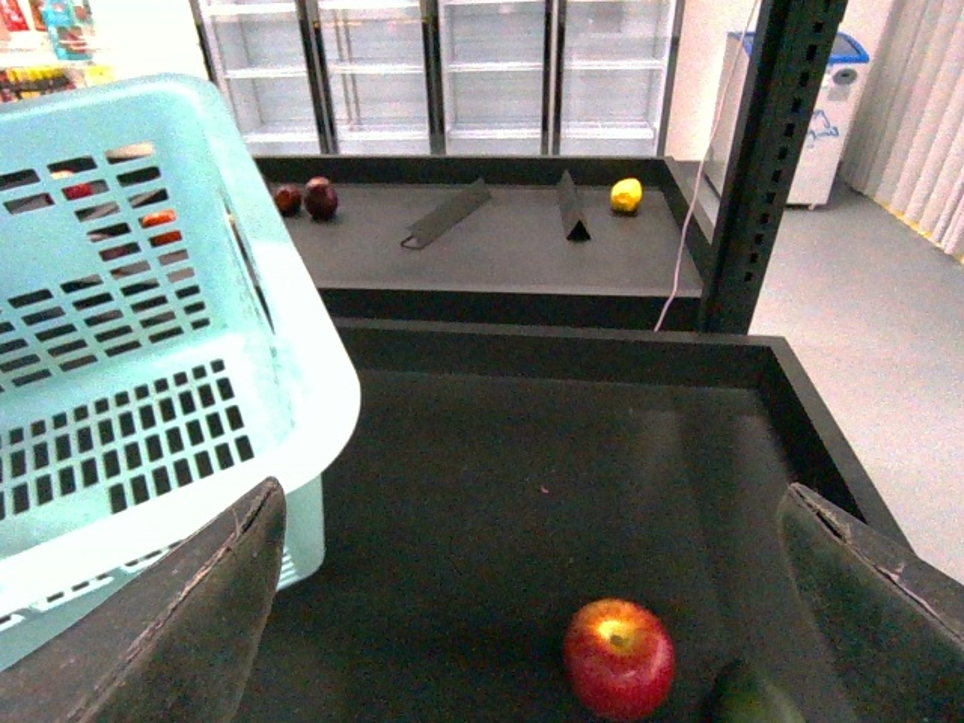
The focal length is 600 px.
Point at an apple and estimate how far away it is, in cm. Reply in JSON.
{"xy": [618, 657], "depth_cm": 42.8}
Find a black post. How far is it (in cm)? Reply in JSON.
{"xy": [768, 151], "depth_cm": 64.9}
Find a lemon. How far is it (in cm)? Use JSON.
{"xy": [625, 195], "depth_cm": 129.0}
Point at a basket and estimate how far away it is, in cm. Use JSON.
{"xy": [152, 302], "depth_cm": 42.0}
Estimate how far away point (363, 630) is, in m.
0.510
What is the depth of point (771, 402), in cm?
73.0
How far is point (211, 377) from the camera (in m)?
0.429
